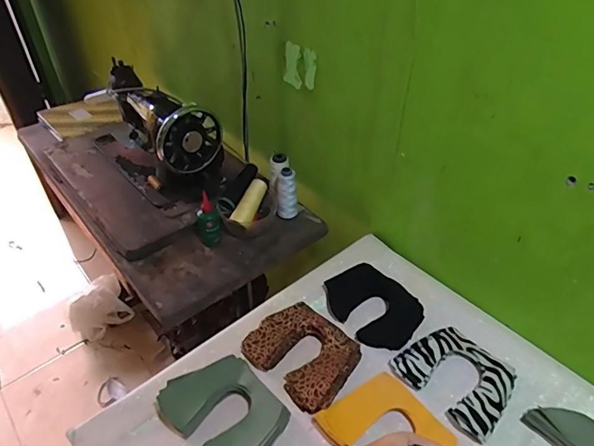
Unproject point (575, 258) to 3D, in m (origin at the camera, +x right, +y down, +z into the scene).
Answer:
(0.377, 0.048, 0.605)

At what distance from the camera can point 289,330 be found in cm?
71.8

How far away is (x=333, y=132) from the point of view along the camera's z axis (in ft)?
2.879

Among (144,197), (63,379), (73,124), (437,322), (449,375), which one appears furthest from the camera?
(63,379)

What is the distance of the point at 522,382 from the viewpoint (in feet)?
2.162

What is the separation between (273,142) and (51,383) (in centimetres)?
114.9

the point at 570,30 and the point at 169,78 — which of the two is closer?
the point at 570,30

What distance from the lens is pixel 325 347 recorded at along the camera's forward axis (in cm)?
69.4

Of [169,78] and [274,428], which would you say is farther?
[169,78]

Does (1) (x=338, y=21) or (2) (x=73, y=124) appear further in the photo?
(2) (x=73, y=124)

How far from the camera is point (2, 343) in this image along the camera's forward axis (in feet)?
5.246

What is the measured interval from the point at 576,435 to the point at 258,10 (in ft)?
2.934

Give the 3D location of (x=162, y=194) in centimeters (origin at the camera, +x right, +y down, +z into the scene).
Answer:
(-30.7, -6.6, 101.8)

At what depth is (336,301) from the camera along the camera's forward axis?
77.5cm

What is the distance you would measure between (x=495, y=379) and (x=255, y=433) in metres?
0.352

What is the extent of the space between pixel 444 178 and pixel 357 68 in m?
0.245

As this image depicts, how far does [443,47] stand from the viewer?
24.97 inches

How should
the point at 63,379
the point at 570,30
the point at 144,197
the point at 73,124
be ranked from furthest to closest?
the point at 63,379, the point at 73,124, the point at 144,197, the point at 570,30

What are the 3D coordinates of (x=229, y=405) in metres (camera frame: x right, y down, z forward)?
(-0.099, 0.268, 0.658)

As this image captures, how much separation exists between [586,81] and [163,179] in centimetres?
80.2

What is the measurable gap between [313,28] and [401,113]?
0.251 metres

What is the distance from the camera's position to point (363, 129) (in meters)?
0.811

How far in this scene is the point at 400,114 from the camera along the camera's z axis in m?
0.738
